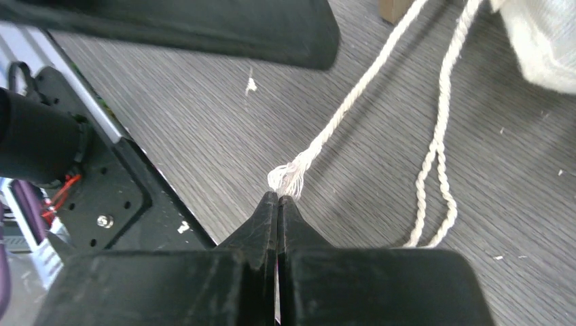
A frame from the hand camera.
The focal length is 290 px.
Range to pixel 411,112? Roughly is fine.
~18 centimetres
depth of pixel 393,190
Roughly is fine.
~18 centimetres
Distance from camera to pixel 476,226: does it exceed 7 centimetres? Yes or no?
yes
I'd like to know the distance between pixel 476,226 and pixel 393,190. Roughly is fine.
~5 centimetres
